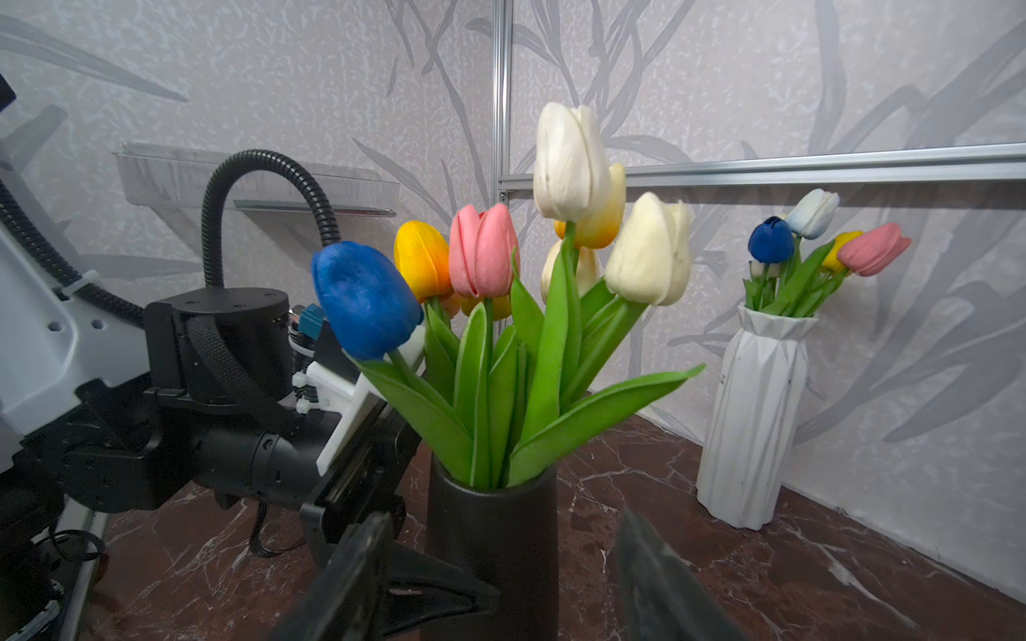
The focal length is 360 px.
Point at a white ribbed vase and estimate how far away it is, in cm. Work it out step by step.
Pixel: (749, 437)
Opposite edges: (730, 524), (776, 316)
Size in pixels = √((776 − 730)² + (524 − 316)²) = 213 px
Physical size ≈ 23.8 cm
Depth = focal length × physical size / size in pixels = 360 × 23.8 / 213 = 40.2 cm
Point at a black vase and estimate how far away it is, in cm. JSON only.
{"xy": [489, 528], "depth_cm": 17.4}
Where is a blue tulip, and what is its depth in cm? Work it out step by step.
Pixel: (372, 308)
Opposite edges: (328, 320), (399, 272)
Size in pixels = √((399 − 328)² + (320 − 272)²) = 86 px
Physical size ≈ 3.1 cm
Depth = focal length × physical size / size in pixels = 360 × 3.1 / 86 = 13.0 cm
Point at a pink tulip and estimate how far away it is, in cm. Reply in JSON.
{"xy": [871, 252], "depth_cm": 32.2}
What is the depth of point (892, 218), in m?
0.41
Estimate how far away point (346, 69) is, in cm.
64.4
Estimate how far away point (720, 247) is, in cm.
55.1
